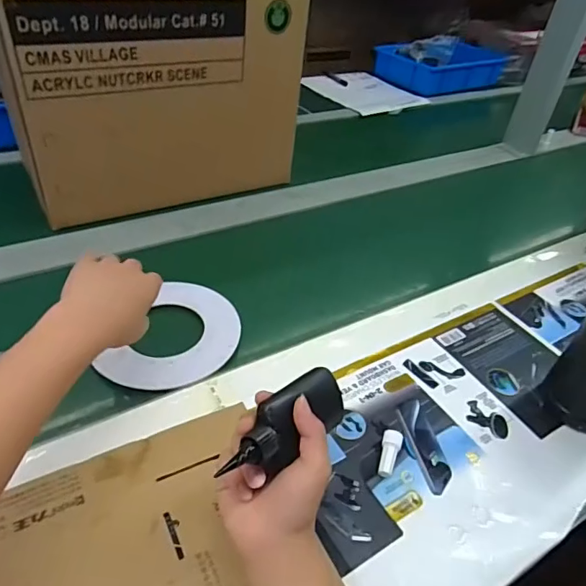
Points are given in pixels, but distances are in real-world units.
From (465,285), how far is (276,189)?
41.8 cm

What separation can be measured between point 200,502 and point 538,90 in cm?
121.8

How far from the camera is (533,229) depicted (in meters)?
1.30

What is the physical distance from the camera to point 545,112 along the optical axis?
1183mm

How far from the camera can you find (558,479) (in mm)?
522

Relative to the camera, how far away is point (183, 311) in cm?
66.3

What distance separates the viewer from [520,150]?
1.25m

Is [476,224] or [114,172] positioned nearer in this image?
[114,172]

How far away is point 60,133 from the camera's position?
71.0 centimetres

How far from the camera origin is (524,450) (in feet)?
1.79

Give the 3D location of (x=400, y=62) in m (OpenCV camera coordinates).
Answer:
(0.362, -0.776, 1.600)

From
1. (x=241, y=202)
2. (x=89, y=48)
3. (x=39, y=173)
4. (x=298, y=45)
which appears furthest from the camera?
(x=241, y=202)

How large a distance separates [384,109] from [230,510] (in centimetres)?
130.6

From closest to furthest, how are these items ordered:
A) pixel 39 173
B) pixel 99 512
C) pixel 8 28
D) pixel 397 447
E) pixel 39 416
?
pixel 39 416 < pixel 99 512 < pixel 397 447 < pixel 8 28 < pixel 39 173

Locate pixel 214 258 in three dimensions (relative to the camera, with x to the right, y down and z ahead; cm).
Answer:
(-14.9, -6.6, 89.9)

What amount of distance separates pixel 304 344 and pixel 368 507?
227 mm

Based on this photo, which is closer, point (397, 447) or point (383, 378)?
point (397, 447)

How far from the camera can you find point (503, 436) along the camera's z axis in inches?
21.87

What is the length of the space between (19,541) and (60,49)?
1.956 feet

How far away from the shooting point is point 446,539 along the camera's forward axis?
17.97 inches

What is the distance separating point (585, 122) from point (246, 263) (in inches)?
45.30

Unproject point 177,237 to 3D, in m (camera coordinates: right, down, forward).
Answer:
(-0.209, -0.101, 0.860)

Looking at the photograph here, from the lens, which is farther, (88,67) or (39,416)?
(88,67)
